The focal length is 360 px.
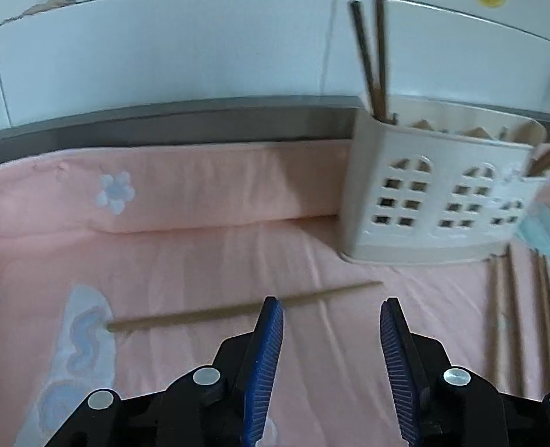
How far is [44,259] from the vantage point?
31.0 cm

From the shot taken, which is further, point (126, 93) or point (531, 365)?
point (126, 93)

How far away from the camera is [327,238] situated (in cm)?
34.9

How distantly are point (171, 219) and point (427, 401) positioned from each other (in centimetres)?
30.8

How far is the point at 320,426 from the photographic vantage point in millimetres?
213

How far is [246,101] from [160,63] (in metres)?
0.090

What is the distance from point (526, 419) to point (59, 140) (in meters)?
0.379

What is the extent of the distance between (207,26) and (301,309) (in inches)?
10.02

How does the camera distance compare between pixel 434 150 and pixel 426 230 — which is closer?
pixel 434 150

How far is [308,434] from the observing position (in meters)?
0.209

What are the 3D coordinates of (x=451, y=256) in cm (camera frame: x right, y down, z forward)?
(17.2, 3.3, 32.2)

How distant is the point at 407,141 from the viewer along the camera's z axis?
9.52 inches

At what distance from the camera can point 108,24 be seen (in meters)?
0.256

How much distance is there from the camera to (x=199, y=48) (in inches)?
11.43

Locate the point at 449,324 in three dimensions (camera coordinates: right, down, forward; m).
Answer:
(0.147, 0.088, 0.273)

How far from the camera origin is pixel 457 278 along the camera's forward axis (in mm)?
312

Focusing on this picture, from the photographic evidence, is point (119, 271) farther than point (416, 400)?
Yes
